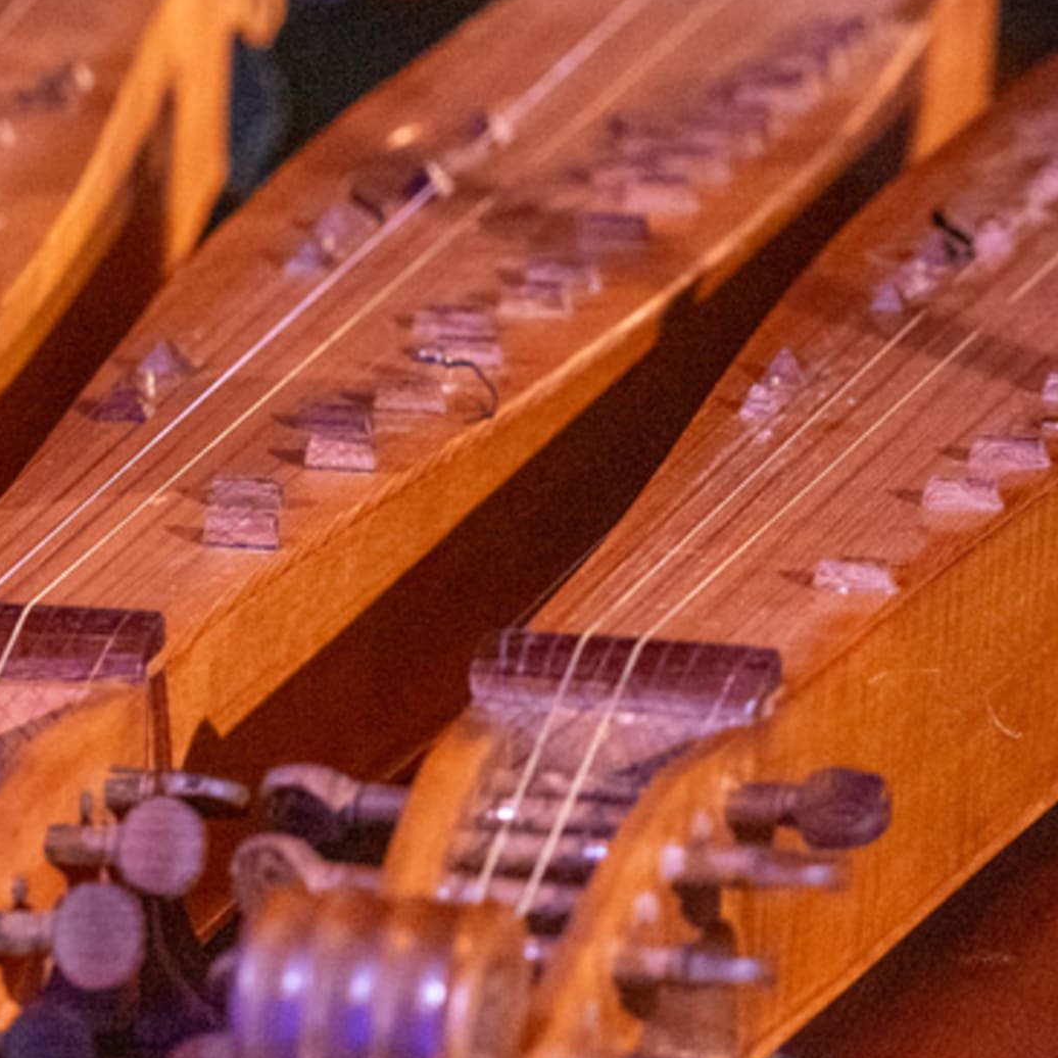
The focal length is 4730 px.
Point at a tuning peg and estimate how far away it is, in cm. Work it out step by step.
Pixel: (742, 869)
Endpoints: (661, 866), (843, 872)
Apparent size = √((843 - 661)² + (872 - 866)²) = 182 px
Actual size ≈ 4.1 cm
Depth = focal length · actual size / apparent size = 4730 · 4.1 / 182 = 106.6 cm
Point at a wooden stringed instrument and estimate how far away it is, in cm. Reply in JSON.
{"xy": [234, 545], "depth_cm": 118.8}
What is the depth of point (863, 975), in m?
1.17
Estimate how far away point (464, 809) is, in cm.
108.4
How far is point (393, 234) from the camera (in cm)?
138.2
